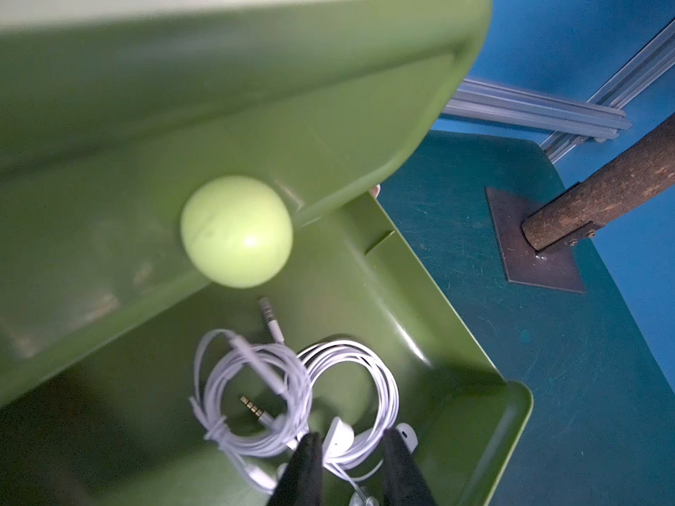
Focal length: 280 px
Q: How far from the camera would you say the spot at pixel x=522, y=182 is in cm? Roughly is fine.
A: ~44cm
Q: I'd like to know the distance between the spot at pixel x=522, y=182 and the spot at pixel x=614, y=107. Give it in cm. Roughly is fine.
A: ~21cm
Q: What is the depth value of the spot at pixel x=415, y=386 in cm? Roughly is fine.
A: ~18cm
Q: The spot at pixel x=614, y=107 — depth in cm? Roughly is fine.
A: ~46cm
Q: Give an estimate of the distance between the spot at pixel x=244, y=185 and the spot at pixel x=331, y=293. Give it in cm. Roughly is fine.
A: ~12cm
Q: Tell me if the spot at pixel x=331, y=293 is nearer to the camera than 30cm. Answer yes or no.
A: yes
Q: Estimate how far the spot at pixel x=352, y=324 lies from the spot at pixel x=661, y=480 in the physical scene. Give it in cm. Roughly is fine.
A: ~44cm
